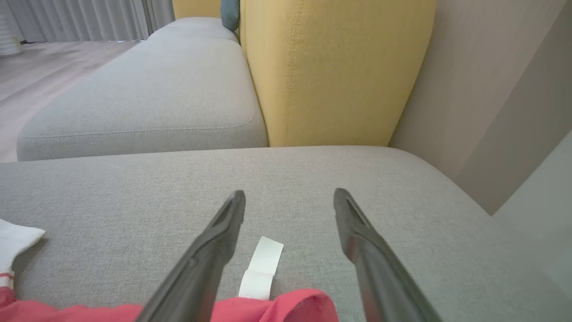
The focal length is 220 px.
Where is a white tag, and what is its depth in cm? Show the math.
Location: (264, 264)
Opposite edges: (248, 265), (275, 273)
Apparent size = √((275 - 248)² + (273 - 265)²) = 28 px
True size ≈ 2.6 cm
Distance = focal length · true size / apparent size = 220 · 2.6 / 28 = 20.4 cm
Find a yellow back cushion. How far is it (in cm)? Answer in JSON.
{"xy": [335, 67], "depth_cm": 41.2}
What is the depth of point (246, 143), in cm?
54.3
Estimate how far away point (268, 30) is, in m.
0.491
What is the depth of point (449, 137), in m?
0.436
